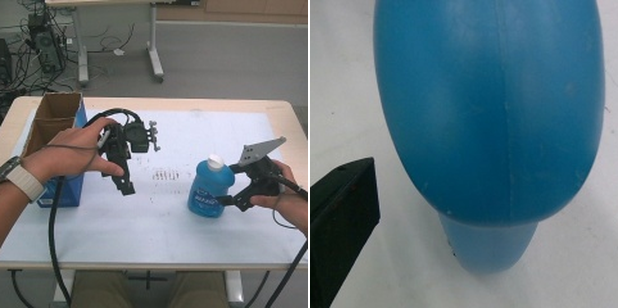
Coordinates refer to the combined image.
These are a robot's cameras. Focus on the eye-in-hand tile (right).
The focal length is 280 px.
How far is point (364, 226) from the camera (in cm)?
8.4
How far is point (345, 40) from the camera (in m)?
0.291
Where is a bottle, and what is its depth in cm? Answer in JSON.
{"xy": [491, 109], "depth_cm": 4.9}
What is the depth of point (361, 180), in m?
0.083
